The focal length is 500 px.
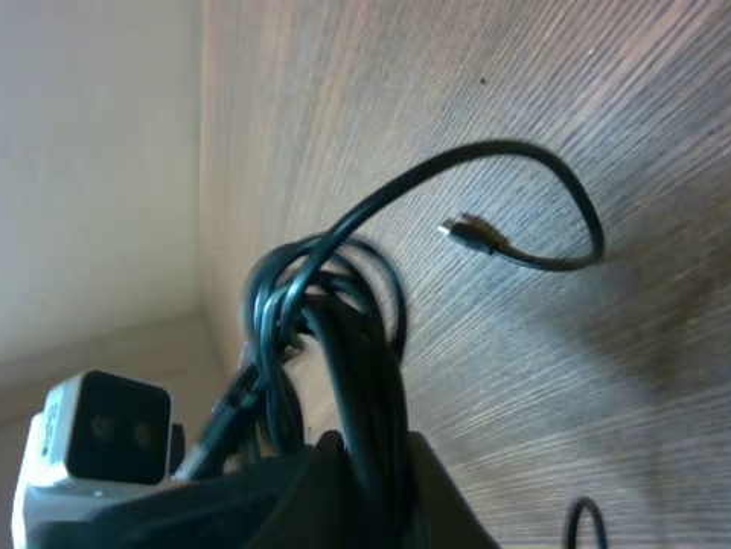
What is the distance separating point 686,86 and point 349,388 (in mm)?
119

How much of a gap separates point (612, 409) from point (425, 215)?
12.1 centimetres

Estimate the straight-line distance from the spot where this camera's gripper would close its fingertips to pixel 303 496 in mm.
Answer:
30

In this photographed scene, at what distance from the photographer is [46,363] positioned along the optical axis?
0.92m

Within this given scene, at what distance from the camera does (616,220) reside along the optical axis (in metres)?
0.16

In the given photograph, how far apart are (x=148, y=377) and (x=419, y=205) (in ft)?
2.87

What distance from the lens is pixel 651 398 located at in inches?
6.34

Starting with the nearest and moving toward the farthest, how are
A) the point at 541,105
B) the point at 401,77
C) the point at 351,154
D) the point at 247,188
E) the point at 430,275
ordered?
the point at 541,105 < the point at 401,77 < the point at 430,275 < the point at 351,154 < the point at 247,188

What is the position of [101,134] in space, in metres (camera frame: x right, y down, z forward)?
(-0.303, -0.160, 0.569)

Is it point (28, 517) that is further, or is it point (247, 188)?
point (247, 188)

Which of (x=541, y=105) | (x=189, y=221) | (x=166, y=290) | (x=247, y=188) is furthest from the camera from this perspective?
(x=166, y=290)

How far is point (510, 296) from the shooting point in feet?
0.68

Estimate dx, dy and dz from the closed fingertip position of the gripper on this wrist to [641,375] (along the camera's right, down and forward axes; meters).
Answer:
(0.091, -0.001, 0.068)

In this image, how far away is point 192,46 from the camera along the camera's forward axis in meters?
0.52

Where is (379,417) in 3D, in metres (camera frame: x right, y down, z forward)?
(0.003, 0.025, 0.087)

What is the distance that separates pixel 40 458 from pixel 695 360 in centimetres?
22.7

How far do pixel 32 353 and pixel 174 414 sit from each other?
27.2cm

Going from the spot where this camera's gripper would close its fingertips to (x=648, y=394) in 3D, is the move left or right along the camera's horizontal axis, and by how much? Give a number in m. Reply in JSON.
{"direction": "right", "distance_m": 0.092}

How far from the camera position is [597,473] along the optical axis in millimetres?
191

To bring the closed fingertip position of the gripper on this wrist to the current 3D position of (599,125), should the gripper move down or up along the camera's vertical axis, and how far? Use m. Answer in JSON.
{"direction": "up", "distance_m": 0.081}

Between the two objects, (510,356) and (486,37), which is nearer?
(486,37)

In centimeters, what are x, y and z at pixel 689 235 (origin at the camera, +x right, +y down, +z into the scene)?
(9.2, -1.1, 13.7)

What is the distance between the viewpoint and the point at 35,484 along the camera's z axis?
0.18 metres

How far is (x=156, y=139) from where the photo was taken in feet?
1.99

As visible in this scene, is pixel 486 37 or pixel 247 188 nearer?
pixel 486 37

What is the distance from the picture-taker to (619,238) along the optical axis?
0.16m

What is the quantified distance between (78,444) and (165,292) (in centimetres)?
78.5
